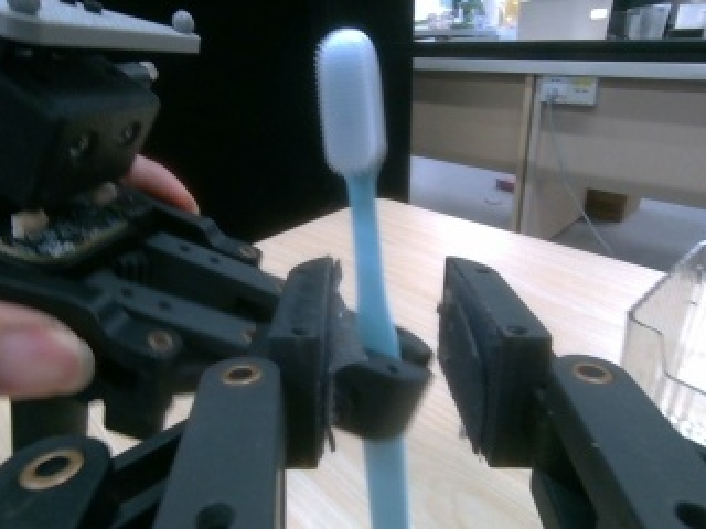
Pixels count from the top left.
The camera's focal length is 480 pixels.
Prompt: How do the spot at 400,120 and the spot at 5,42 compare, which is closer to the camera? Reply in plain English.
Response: Of the spot at 400,120 and the spot at 5,42, the one in front from the camera's view is the spot at 5,42.

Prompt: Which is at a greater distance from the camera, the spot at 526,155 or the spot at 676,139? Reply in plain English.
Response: Looking at the spot at 526,155 and the spot at 676,139, the one further back is the spot at 526,155.

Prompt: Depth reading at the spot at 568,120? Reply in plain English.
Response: Relative to the camera, the spot at 568,120 sits at a depth of 1.49 m.

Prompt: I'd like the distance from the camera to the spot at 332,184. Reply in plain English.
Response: The estimated depth of the spot at 332,184 from the camera is 1.57 m.

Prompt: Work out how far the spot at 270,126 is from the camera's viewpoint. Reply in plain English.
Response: In camera coordinates, the spot at 270,126 has a depth of 1.40 m.

